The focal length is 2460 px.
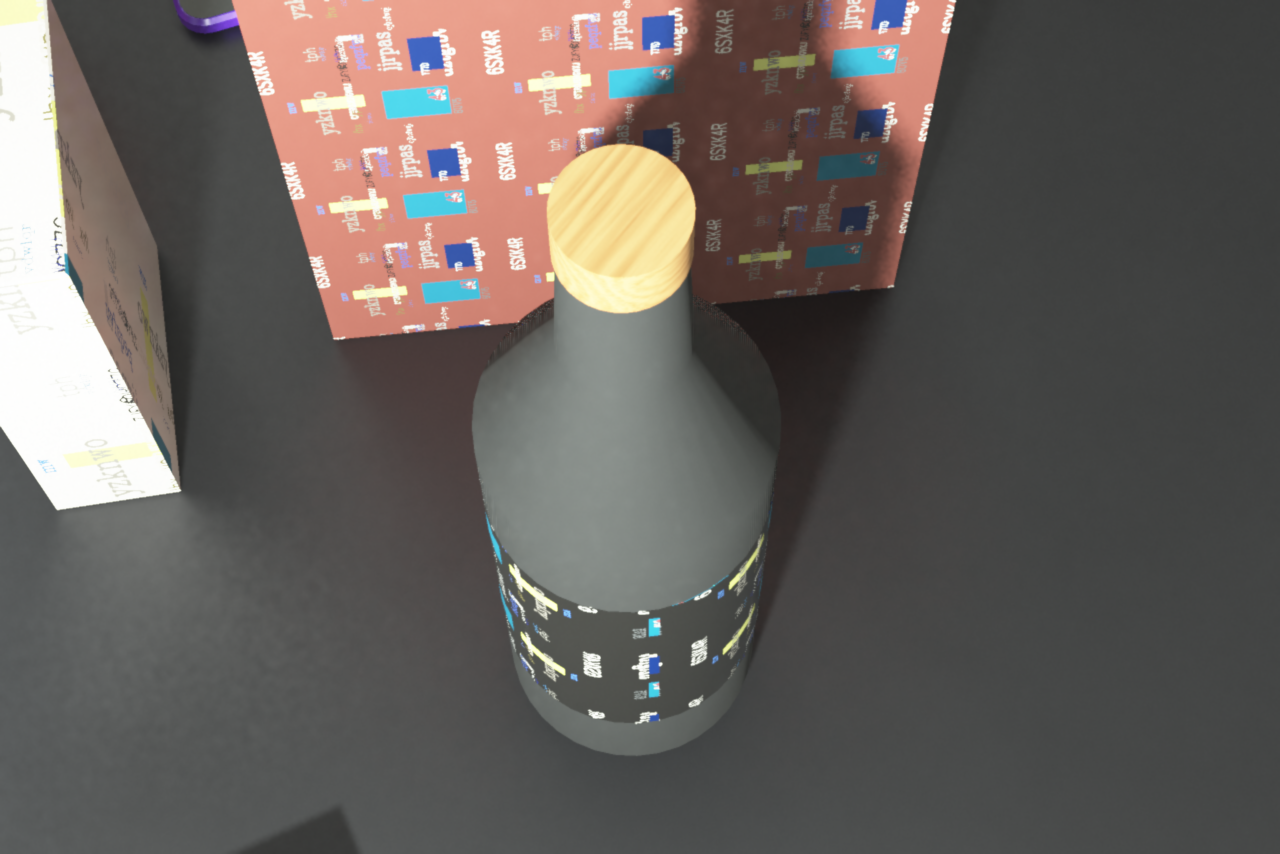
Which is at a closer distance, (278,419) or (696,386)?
(696,386)

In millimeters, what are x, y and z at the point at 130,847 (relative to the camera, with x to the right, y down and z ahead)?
(-156, 129, 752)

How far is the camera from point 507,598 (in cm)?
68.0

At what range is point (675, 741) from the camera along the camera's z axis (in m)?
0.756

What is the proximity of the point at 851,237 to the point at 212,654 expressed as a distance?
0.241 m

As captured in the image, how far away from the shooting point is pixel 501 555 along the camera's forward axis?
641 millimetres

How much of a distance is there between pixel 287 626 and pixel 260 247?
134 mm

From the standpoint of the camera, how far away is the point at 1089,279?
32.33 inches

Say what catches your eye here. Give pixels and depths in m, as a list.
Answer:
- bottle (627, 469): 0.565 m

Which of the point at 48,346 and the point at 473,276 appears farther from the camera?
the point at 473,276

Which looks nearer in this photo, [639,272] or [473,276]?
[639,272]

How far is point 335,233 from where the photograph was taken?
2.432ft

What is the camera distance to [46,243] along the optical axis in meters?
0.645

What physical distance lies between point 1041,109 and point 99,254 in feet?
1.088

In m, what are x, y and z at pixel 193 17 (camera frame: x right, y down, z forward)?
(-0.154, -0.142, 0.850)

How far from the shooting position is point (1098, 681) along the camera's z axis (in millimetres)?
770

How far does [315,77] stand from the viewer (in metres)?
0.655

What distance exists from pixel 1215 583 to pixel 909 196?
0.159 metres
